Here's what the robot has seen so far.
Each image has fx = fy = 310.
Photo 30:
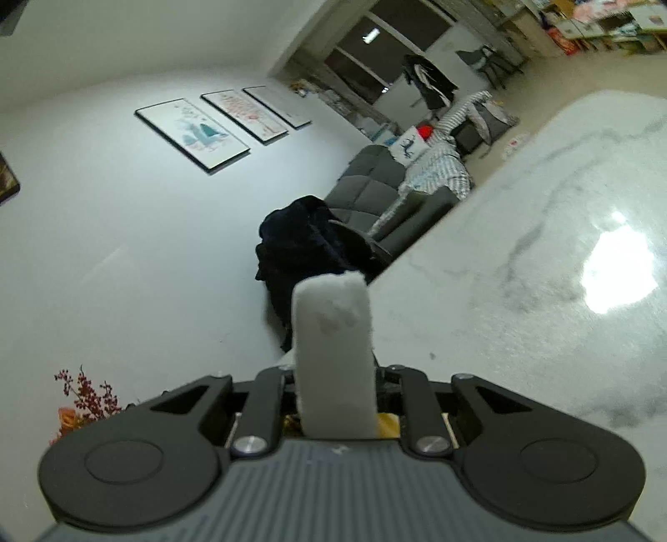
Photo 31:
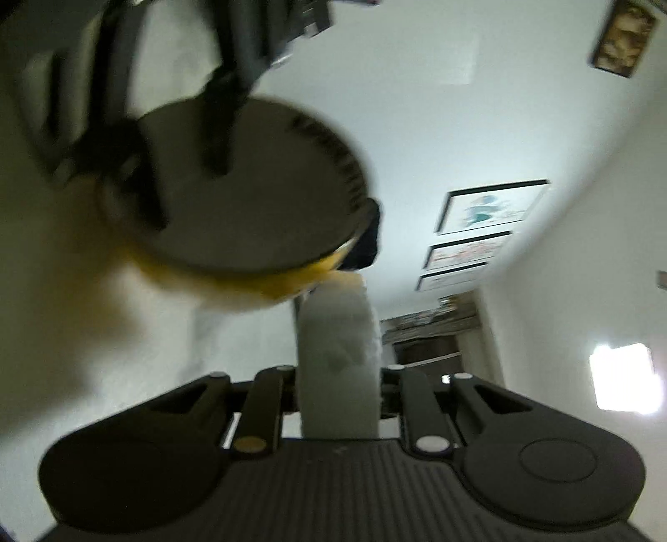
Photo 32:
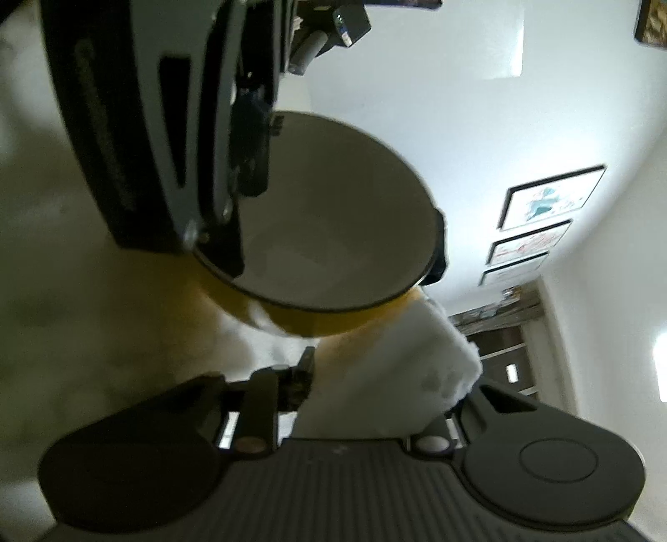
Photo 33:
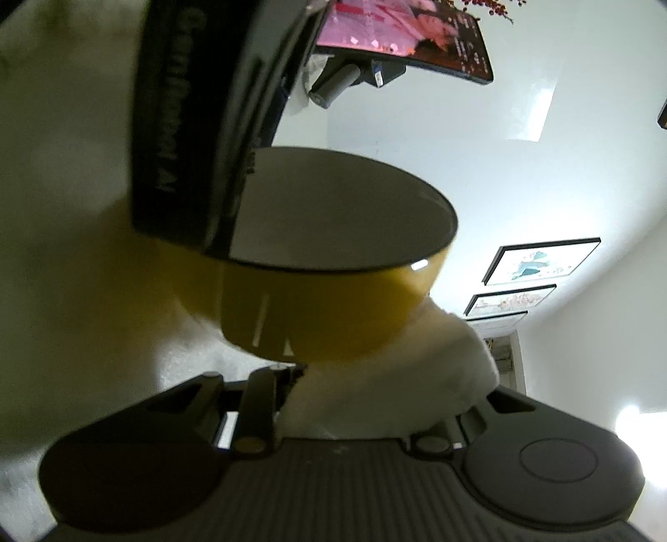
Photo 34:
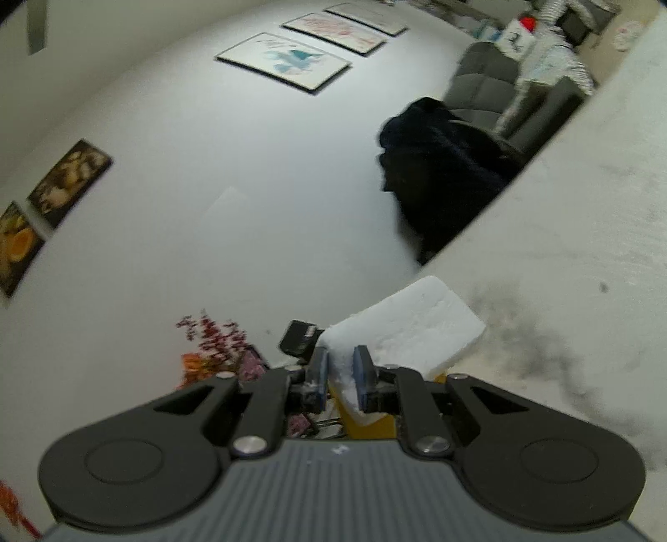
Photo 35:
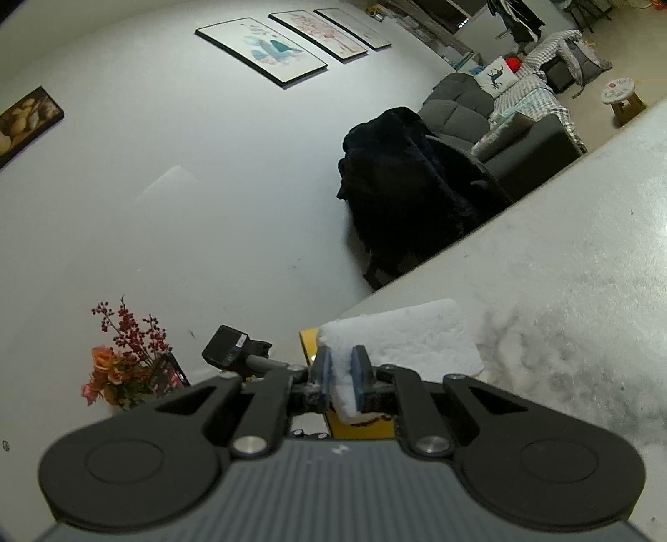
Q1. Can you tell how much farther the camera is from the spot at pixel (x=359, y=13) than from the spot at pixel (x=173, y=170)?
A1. 1.6 m.

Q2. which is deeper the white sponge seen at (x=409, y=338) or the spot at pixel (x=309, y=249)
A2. The spot at pixel (x=309, y=249).

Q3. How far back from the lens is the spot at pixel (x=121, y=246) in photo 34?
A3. 1.0 m.

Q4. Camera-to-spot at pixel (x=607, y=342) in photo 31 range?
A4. 1.9 m.

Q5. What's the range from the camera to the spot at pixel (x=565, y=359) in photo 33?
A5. 2.6 m.

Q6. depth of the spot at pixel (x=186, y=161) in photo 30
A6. 1.5 m.

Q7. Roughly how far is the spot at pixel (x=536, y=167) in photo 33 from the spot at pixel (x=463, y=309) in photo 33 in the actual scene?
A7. 1.7 m.

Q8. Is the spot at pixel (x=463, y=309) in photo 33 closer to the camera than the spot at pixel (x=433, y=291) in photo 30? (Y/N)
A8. N.

